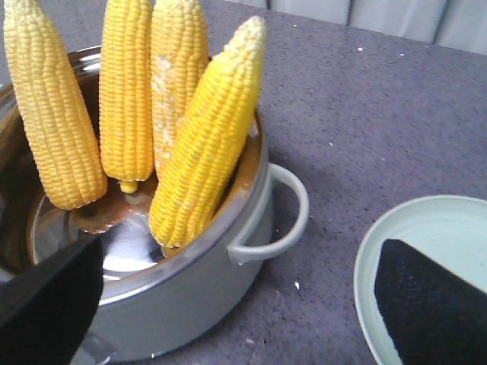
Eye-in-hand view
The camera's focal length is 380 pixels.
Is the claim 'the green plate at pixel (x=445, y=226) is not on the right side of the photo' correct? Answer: no
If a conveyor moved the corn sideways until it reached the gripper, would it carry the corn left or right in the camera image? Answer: right
